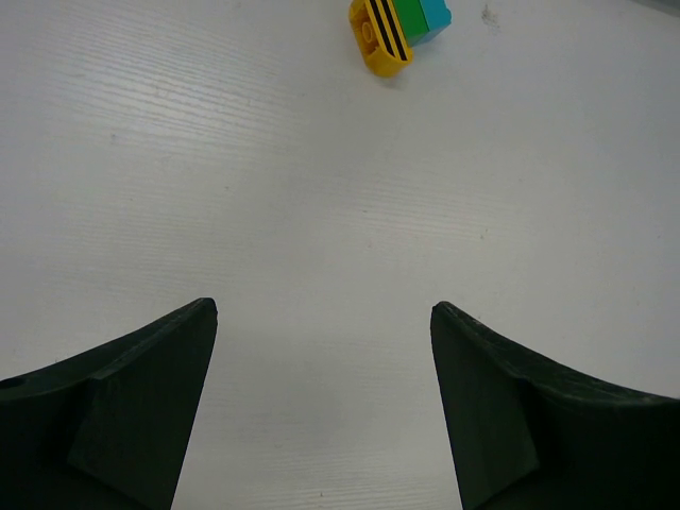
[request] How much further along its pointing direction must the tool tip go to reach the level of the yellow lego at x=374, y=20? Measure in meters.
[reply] 0.216 meters
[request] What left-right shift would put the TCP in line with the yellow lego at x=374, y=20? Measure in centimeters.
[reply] right by 3.0 centimeters
